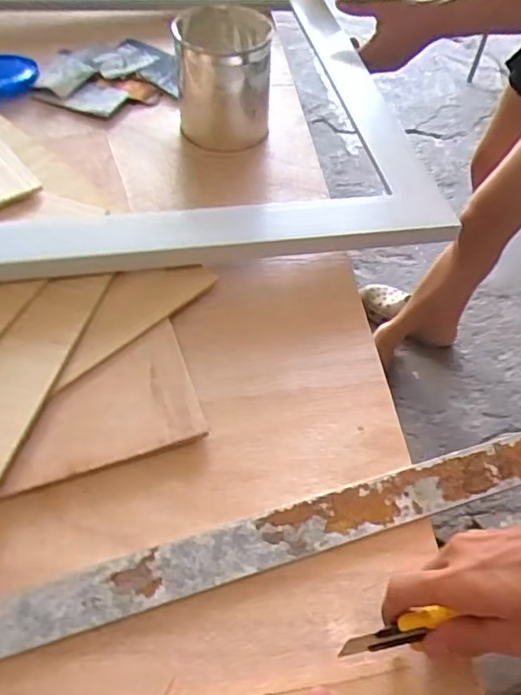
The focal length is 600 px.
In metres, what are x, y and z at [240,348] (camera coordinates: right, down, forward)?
(-0.016, 0.001, 0.507)

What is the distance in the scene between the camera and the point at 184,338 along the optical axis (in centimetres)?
50.6

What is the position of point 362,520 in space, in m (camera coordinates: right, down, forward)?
(0.071, 0.121, 0.415)

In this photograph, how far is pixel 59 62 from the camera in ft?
2.451

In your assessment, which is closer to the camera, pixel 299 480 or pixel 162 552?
pixel 162 552

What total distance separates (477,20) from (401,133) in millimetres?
1587

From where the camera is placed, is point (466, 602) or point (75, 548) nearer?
point (466, 602)

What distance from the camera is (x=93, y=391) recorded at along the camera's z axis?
46.6 centimetres

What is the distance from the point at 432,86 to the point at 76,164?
209.4cm

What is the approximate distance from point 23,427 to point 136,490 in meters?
0.096

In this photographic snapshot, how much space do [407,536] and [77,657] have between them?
8.80 inches

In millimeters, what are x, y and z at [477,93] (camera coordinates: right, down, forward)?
(855, -1001, 2337)

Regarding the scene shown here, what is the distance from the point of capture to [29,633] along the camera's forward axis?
0.366m

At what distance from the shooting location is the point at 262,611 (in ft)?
1.248

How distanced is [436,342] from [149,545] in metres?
1.273

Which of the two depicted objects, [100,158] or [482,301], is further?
[482,301]

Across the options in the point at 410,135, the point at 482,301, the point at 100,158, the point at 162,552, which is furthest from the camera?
the point at 410,135

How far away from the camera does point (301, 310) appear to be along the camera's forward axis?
536 mm

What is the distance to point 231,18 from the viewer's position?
651mm

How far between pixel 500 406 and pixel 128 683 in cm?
127.8

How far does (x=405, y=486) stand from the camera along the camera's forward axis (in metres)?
0.431

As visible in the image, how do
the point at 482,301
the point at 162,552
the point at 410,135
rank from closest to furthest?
1. the point at 162,552
2. the point at 482,301
3. the point at 410,135

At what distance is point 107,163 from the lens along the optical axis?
646mm
